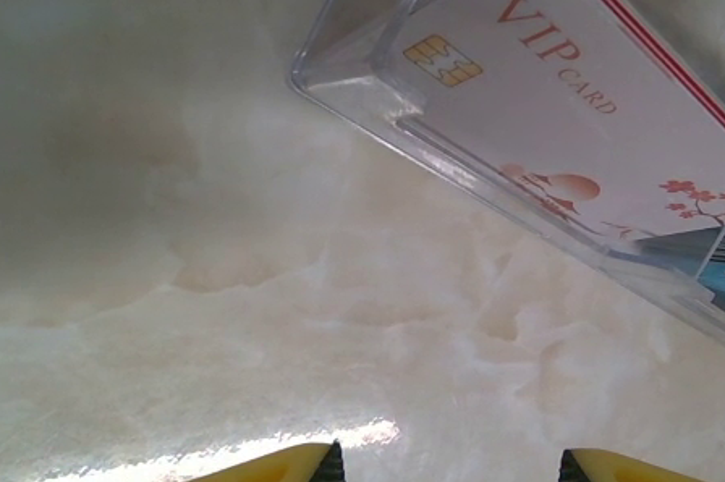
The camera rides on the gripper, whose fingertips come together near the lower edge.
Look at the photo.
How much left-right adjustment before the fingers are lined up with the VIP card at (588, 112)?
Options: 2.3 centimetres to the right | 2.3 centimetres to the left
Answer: 2.3 centimetres to the right
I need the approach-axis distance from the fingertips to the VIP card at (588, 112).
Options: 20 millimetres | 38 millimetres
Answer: 38 millimetres
